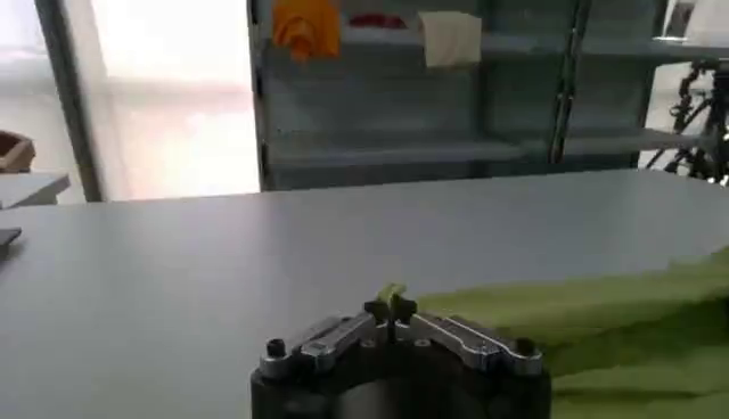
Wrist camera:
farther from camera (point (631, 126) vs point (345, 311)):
Point (631, 126).
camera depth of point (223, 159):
1.62 metres.
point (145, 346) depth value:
0.27 metres.
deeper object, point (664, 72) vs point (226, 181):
Point (664, 72).
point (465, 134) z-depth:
1.54 metres.
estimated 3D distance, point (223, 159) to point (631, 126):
2.04 metres.
